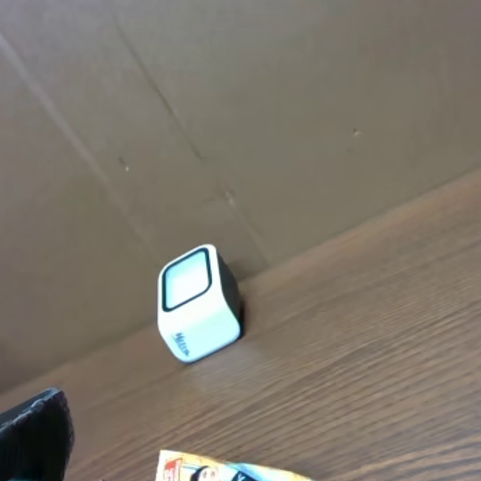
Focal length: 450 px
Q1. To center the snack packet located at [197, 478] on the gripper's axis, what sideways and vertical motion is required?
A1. The in-plane displacement from the gripper axis to the snack packet located at [197, 478] amounts to 57 millimetres to the left and 178 millimetres down.

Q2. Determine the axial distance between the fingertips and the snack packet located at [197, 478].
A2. About 125 millimetres along the axis.

